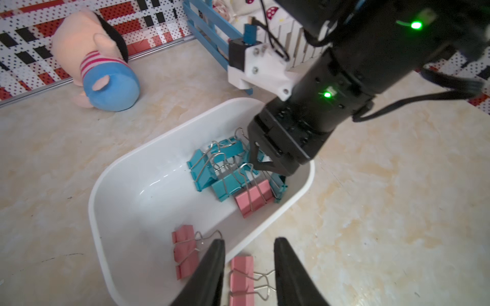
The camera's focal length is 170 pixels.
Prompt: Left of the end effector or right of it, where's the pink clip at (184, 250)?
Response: Going by the photo, left.

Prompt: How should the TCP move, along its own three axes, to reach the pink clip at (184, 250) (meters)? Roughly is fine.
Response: Shift 0.08 m to the left, 0.11 m down and 0.07 m forward.

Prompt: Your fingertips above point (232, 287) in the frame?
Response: Yes.

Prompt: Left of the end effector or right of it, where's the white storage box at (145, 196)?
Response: Going by the photo, left.

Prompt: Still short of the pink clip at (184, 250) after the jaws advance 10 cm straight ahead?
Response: No

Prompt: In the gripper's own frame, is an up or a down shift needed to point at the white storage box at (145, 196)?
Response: Shift down.

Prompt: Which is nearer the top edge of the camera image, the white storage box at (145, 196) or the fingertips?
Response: The white storage box at (145, 196) is nearer the top of the camera image than the fingertips.

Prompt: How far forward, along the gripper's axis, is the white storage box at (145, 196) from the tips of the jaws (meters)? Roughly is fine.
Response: That'd be 0.13 m.

